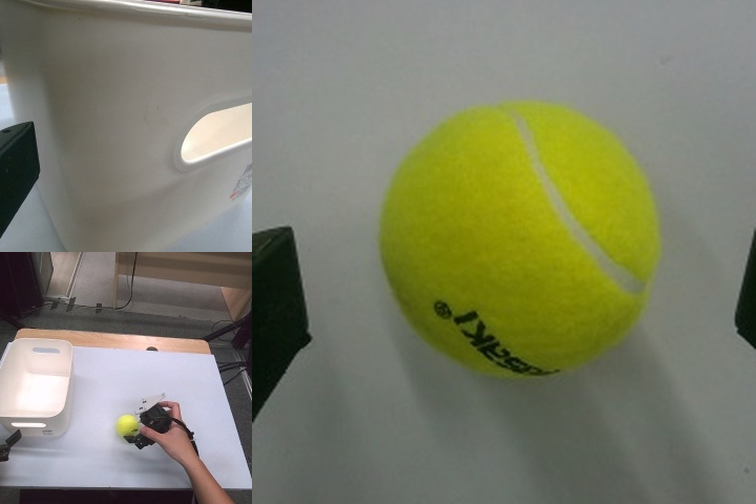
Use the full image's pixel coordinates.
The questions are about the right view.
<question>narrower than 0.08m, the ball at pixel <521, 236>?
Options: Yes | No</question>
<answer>Yes</answer>
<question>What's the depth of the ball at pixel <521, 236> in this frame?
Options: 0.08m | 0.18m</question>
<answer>0.08m</answer>
